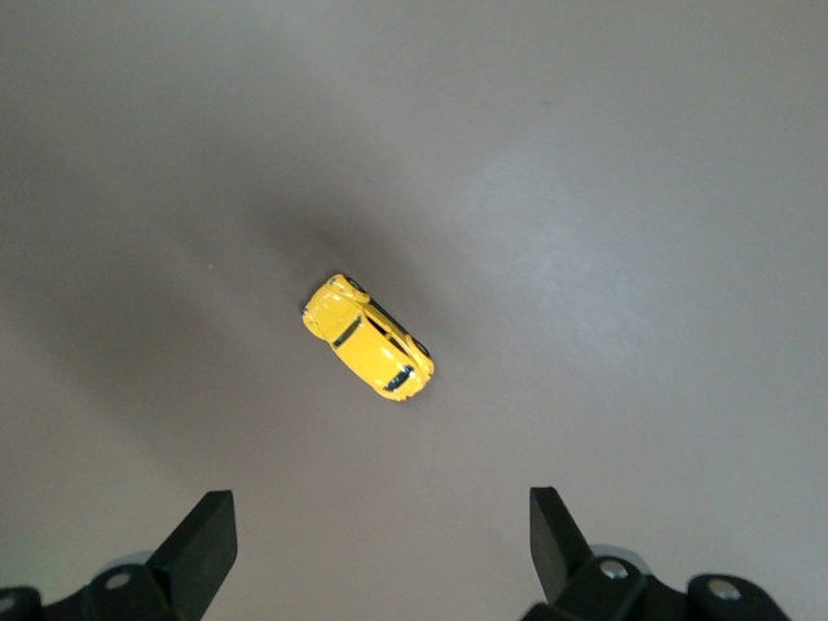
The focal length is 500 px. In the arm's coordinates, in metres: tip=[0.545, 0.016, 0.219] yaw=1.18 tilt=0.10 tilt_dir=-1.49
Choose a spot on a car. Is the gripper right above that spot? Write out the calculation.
Car: pixel (340, 316)
Where the gripper would land: (424, 351)
Gap right in the image ~ -0.057 m
Gap up in the image ~ 0.027 m
Image right, in the arm's axes = (cos(yaw), sin(yaw)) = (cos(1.18), sin(1.18)) = (0.381, 0.925)
Image up, in the arm's axes = (-sin(yaw), cos(yaw)) = (-0.925, 0.381)
Move = gap right * image right + gap up * image up = -0.057 * (0.381, 0.925) + 0.027 * (-0.925, 0.381) = (-0.047, -0.042) m
Goal = tip + move = (0.545, 0.016) + (-0.047, -0.042) = (0.498, -0.026) m
Distance to move = sqrt((-0.047)**2 + (-0.042)**2) = 0.063 m
Lined up (within 0.02 m)? 0.063 >= 0.02, so no
